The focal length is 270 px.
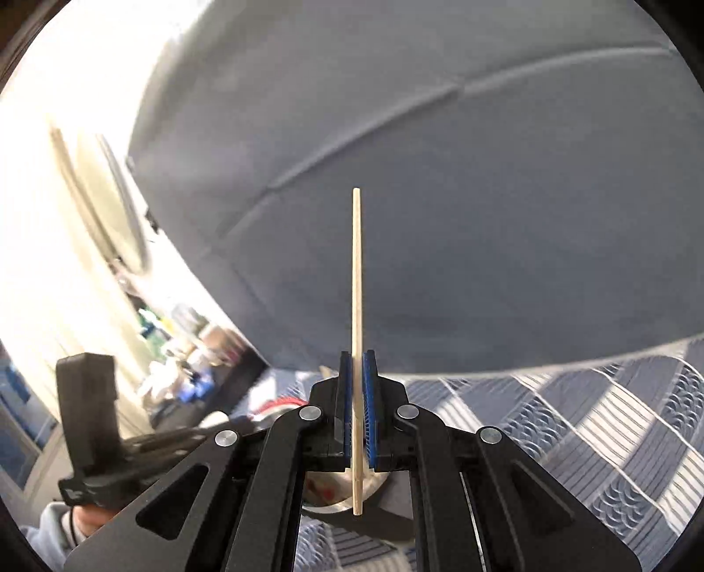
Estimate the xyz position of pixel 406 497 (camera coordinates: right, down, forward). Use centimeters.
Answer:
(3.5, 12.8, 13.1)

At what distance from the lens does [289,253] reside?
1.054ft

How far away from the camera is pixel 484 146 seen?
154mm

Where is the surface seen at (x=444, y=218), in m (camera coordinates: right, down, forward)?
(0.076, -0.061, 0.207)

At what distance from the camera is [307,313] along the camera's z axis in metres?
0.392

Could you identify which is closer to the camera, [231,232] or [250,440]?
[250,440]

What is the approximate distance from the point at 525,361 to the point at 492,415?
0.245 feet

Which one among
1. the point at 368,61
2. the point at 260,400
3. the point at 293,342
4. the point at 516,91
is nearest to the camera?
the point at 516,91

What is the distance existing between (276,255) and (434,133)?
0.790 ft

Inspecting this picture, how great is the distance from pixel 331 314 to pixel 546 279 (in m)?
0.265

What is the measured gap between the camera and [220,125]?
0.240 m

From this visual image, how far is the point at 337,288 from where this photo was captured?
0.324 metres

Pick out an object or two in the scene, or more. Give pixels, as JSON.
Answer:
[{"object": "chopstick", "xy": [357, 308]}]

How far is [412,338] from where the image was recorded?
12.81 inches

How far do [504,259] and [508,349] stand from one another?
0.121 metres

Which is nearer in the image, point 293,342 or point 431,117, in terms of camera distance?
point 431,117

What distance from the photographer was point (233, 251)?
1.239 feet

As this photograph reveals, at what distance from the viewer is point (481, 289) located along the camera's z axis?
0.768 ft
